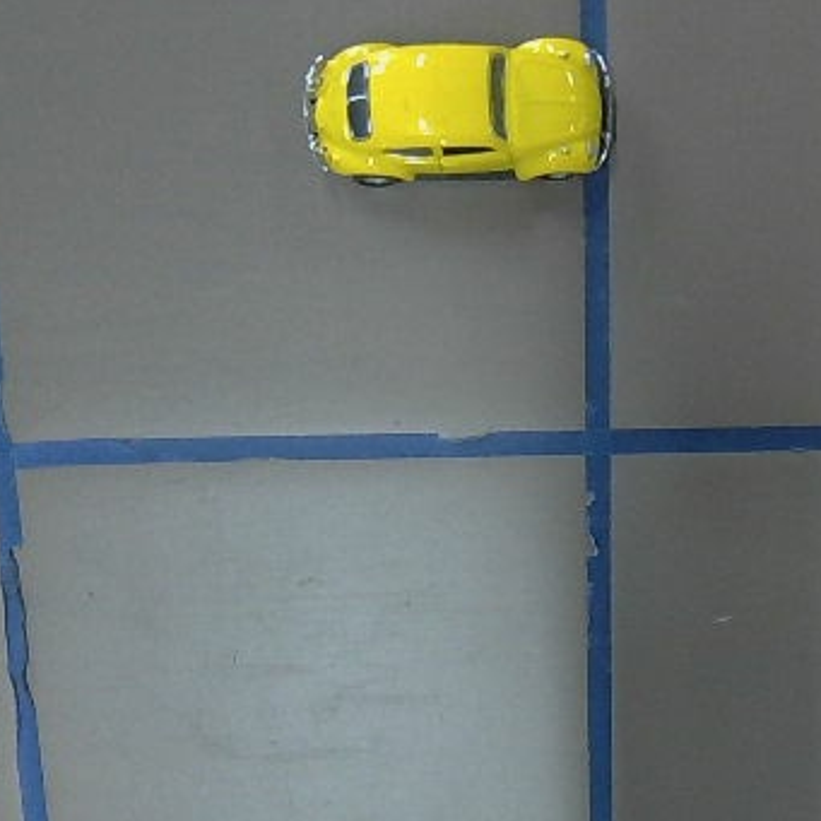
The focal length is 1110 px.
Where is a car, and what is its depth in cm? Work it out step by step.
Position in the image: (458, 111)
Edge pixels: (306, 118), (610, 106)
Span in the image = √((610 − 306)² + (118 − 106)²) = 304 px
Real span ≈ 11.3 cm
Depth = focal length × real span / span in the image = 1110 × 11.3 / 304 = 41.3 cm
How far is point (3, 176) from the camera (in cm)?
43.5
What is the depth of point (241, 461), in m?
0.455
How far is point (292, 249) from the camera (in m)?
0.441
